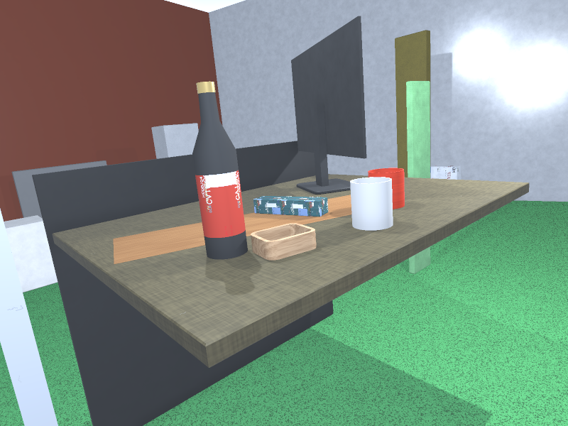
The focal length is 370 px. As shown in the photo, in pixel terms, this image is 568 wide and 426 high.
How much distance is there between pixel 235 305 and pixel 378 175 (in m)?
0.55

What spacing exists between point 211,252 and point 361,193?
1.019ft

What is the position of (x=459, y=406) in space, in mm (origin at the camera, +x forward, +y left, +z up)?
(1177, -553, -608)

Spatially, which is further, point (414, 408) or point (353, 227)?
point (414, 408)

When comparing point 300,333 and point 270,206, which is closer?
point 270,206

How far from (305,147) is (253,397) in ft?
3.04

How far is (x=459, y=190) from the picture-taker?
3.432 feet

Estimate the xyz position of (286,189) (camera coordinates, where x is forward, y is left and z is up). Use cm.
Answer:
(133.7, -0.9, 8.5)

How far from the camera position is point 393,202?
89.9 cm

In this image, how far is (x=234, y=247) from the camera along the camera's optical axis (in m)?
0.66

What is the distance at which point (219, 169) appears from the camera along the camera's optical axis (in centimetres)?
62.5

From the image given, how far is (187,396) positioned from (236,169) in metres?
1.02

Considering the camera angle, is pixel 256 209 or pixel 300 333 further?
pixel 300 333

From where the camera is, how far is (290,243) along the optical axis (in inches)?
25.20

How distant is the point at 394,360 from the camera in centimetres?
142.9

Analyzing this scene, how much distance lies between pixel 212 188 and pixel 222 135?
9.0 cm

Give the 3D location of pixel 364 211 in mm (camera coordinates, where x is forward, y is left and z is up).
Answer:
(746, -161, 2)

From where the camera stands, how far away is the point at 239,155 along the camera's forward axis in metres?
1.35

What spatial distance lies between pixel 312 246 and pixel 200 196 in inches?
8.47

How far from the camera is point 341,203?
1.02m

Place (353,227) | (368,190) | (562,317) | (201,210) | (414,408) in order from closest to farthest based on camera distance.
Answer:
(201,210) → (368,190) → (353,227) → (414,408) → (562,317)

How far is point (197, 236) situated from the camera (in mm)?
820

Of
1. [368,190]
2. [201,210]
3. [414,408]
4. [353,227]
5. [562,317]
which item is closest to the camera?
[201,210]
